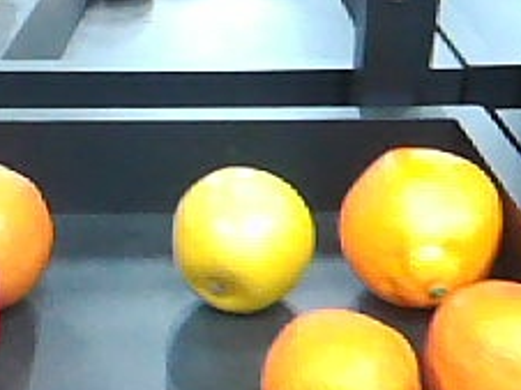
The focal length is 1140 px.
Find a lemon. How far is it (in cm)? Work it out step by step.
Location: (240, 220)
Opposite edges: (244, 167), (244, 312)
Apparent size = 312 − 167 = 145 px
Real size ≈ 8.4 cm
Depth = focal length × real size ÷ apparent size = 1140 × 8.4 ÷ 145 = 66.0 cm
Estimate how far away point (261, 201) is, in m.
0.63
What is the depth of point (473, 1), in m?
1.30
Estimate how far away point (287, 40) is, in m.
1.19
